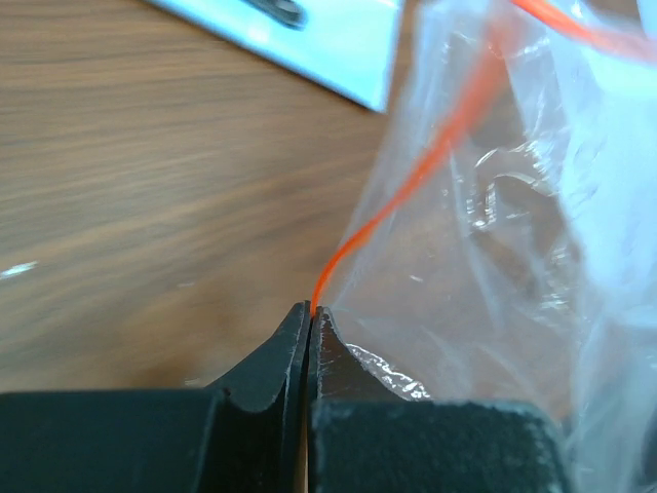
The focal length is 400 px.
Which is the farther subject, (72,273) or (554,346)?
(554,346)

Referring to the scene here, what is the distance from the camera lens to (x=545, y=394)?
0.994 ft

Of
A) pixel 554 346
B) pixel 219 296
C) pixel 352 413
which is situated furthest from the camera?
pixel 554 346

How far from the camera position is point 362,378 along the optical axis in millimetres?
82

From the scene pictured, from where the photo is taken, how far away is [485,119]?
1.037 feet

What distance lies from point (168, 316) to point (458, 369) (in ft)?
0.614

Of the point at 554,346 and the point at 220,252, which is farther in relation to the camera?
the point at 554,346

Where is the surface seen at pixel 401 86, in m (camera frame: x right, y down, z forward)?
(0.046, -0.113, 0.275)

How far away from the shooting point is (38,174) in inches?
6.67

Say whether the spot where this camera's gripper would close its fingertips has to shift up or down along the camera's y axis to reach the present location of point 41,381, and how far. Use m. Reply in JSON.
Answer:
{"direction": "down", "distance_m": 0.030}

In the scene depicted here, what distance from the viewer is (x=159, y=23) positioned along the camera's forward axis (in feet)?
0.653

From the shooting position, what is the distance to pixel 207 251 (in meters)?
0.202

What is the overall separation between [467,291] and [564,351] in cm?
11.1

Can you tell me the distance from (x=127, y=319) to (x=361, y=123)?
0.575ft

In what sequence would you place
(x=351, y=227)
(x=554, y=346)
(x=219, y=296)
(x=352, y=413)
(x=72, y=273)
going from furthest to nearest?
(x=554, y=346) → (x=351, y=227) → (x=219, y=296) → (x=72, y=273) → (x=352, y=413)

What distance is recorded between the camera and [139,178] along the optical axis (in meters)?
0.189

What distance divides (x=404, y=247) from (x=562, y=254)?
0.533ft

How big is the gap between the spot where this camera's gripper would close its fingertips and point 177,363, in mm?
85

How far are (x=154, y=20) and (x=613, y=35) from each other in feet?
1.552

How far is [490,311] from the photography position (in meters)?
0.291

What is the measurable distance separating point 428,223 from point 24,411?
0.856ft

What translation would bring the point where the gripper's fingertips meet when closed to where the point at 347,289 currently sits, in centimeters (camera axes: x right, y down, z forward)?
(1.5, -0.1, 8.7)

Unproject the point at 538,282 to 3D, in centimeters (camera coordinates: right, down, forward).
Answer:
(16.3, 2.7, 31.9)

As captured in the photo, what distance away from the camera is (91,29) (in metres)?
0.184

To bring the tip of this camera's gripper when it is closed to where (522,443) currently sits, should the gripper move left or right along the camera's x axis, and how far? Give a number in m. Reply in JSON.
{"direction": "right", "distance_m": 0.023}

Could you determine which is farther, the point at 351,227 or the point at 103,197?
the point at 351,227

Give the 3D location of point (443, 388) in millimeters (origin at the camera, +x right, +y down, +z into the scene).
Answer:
(70, 90, 258)
